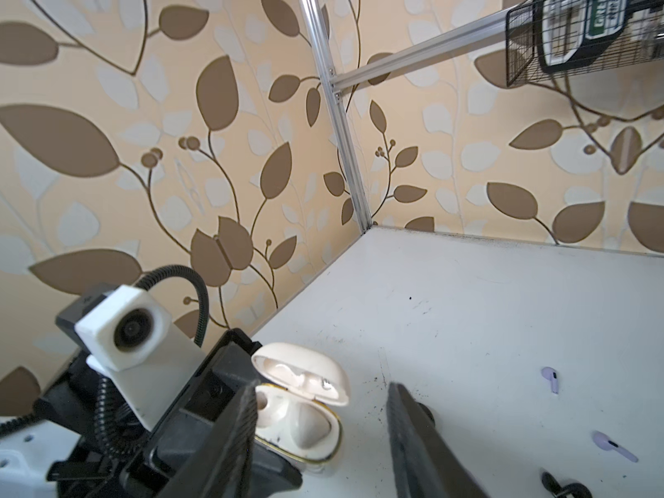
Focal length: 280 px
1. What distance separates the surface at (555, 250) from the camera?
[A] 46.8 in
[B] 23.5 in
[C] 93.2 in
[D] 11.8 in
B
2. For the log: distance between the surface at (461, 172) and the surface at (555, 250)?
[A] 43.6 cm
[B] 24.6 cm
B
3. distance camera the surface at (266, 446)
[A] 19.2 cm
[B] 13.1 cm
B
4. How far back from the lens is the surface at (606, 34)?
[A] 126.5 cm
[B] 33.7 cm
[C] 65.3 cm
B
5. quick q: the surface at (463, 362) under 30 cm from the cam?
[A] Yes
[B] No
B
